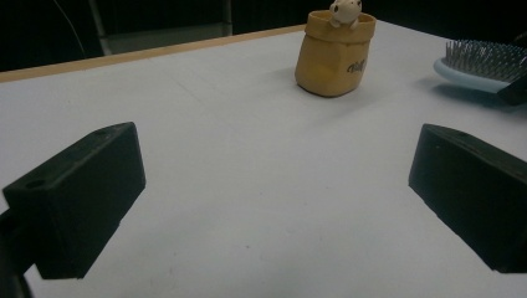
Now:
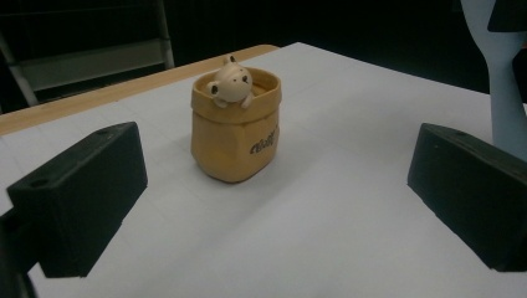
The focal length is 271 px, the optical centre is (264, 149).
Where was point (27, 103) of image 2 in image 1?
hidden
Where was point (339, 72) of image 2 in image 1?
[409, 41]
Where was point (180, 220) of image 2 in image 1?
[291, 112]
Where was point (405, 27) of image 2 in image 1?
[474, 18]
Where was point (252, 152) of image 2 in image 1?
[348, 71]
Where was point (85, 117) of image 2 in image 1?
[201, 52]
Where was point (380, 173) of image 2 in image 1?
[450, 105]
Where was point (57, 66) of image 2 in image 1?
[135, 41]
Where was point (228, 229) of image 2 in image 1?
[328, 120]
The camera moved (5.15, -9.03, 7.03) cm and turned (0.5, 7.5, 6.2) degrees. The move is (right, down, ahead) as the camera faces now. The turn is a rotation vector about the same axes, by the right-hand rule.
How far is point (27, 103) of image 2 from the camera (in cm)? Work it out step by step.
Match in image 1: hidden, so can't triangulate
Depth ≈ 127.2 cm
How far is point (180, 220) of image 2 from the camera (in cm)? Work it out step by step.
Match in image 1: (291, 112)
Lens distortion: small
Corrected for the turn = (291, 112) rotated by (-0.5, -7.5, -6.2) degrees = (251, 114)
Shift in y = 114 - 220 = -106 px
Pixels from centre = 114 - 149 = -35 px
Depth = (focal length · move down - pixels from centre · move ahead) / shift = (271 · (-9.03) - (-35) · 7.03) / (-106) = (-2447.13 - (-246.05)) / (-106) = -2201.08 / (-106) = 20.8 cm
